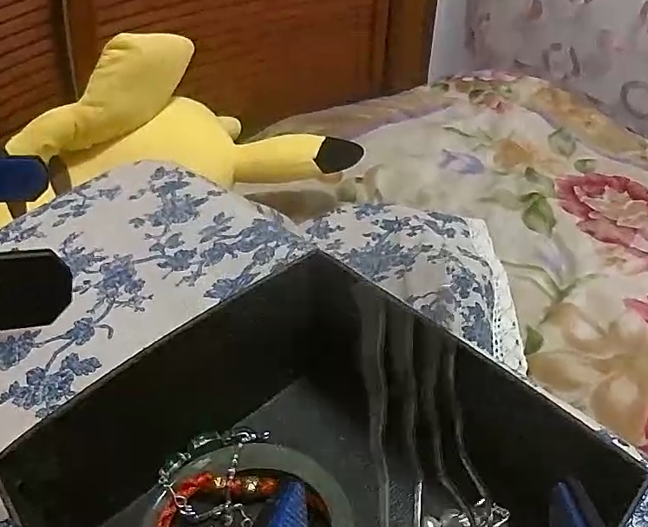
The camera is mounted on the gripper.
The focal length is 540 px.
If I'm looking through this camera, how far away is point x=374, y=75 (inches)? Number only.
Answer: 49.8
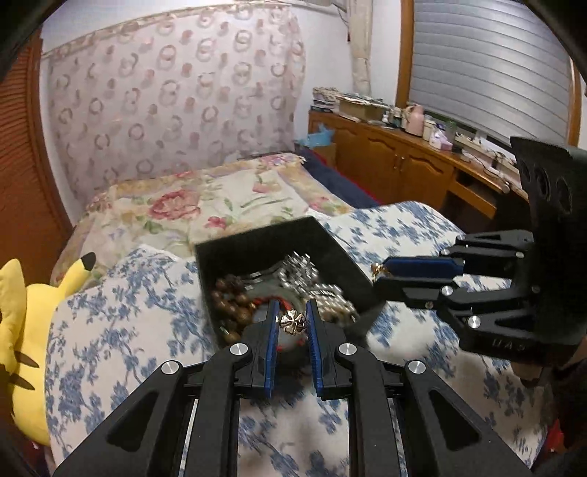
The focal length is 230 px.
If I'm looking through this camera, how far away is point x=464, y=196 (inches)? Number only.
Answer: 38.2
